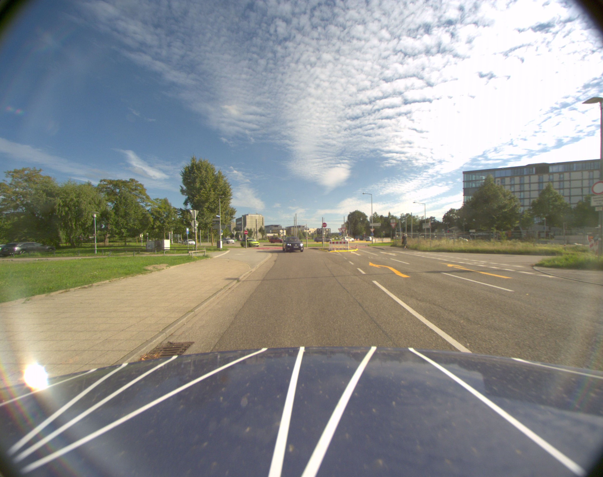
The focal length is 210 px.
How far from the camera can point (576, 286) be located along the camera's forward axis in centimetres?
650

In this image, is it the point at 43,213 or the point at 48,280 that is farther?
the point at 43,213

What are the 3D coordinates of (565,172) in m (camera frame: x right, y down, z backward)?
(98.93, -25.84, -79.73)

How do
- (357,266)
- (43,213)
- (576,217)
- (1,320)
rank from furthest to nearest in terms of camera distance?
1. (576,217)
2. (43,213)
3. (357,266)
4. (1,320)

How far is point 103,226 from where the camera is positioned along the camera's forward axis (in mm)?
36912

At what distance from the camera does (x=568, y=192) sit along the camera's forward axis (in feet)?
262

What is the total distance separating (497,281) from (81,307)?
12097 millimetres

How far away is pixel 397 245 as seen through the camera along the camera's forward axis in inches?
1147

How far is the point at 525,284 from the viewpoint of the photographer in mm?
6683

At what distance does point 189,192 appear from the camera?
2704 centimetres

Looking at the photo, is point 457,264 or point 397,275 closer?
point 397,275

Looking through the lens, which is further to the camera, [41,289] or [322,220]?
[322,220]

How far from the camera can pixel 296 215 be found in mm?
66521

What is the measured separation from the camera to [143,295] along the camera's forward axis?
611cm

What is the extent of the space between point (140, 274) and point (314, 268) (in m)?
7.80

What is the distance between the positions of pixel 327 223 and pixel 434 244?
12.5m

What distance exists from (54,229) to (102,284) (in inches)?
1609

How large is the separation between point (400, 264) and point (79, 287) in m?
13.4

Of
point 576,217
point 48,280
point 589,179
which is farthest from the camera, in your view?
point 589,179

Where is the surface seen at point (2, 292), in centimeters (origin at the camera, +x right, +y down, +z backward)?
(-790, 137, -557)

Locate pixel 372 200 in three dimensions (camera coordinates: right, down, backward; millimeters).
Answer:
(13092, -7636, -39847)

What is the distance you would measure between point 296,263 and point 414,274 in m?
6.99

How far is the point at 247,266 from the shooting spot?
1243cm
